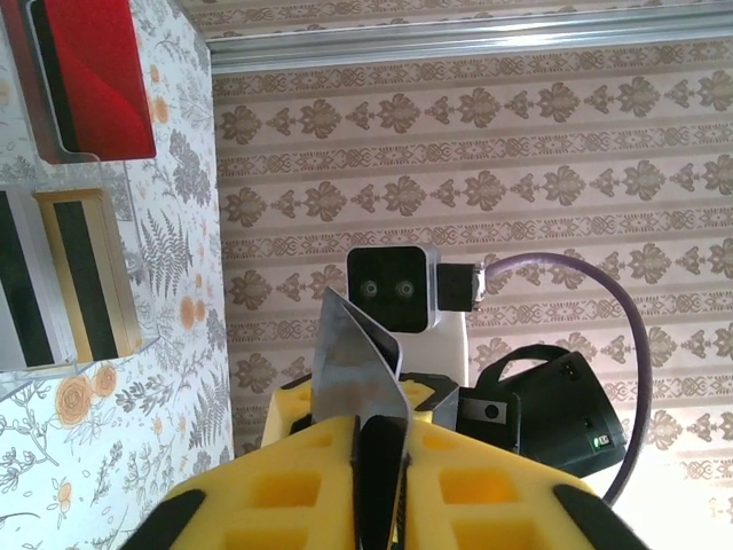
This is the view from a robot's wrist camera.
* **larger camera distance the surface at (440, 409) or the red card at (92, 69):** The red card at (92, 69)
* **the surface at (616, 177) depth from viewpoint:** 74.2 cm
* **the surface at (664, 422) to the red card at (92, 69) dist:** 89.0 cm
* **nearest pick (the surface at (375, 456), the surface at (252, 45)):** The surface at (375, 456)
